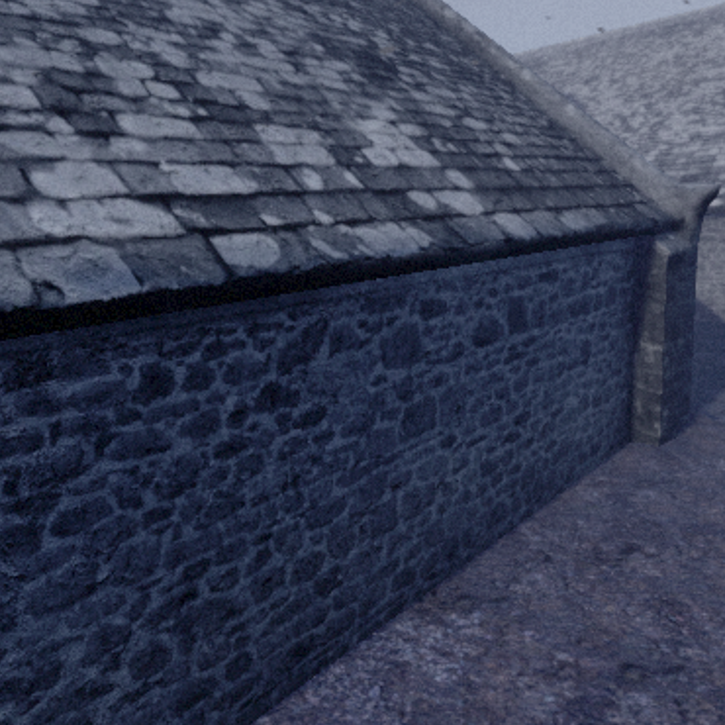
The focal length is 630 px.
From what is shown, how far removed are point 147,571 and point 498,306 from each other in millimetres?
3809

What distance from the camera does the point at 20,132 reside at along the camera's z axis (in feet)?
10.4

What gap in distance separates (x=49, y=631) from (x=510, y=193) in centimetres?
538

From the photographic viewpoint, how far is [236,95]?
15.6 ft

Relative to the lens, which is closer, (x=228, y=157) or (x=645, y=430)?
(x=228, y=157)

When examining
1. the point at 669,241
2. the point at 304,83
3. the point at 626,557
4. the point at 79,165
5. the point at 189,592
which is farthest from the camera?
the point at 669,241

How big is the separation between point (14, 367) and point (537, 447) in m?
5.35

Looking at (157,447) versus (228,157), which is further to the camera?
(228,157)

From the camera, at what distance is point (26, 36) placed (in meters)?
3.79

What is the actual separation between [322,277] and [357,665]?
2.80 metres

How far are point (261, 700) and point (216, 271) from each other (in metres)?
2.82

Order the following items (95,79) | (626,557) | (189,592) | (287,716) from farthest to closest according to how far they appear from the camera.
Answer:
1. (626,557)
2. (287,716)
3. (95,79)
4. (189,592)

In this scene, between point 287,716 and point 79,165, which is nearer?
point 79,165

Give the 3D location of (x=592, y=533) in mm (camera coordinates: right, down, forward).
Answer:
(2179, 1635, 6451)

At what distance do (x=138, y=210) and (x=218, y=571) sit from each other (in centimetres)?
214

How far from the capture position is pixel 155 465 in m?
3.30

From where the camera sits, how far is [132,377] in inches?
123

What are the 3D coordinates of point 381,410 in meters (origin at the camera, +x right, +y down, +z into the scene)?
(0.11, 0.34, 4.72)

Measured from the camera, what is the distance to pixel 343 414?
4403 millimetres

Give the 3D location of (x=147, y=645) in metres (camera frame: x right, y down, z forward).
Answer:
(-1.19, 1.54, 3.41)

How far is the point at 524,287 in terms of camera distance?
6149 millimetres

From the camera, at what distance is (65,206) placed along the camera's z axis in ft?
9.83

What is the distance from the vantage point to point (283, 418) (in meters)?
3.97
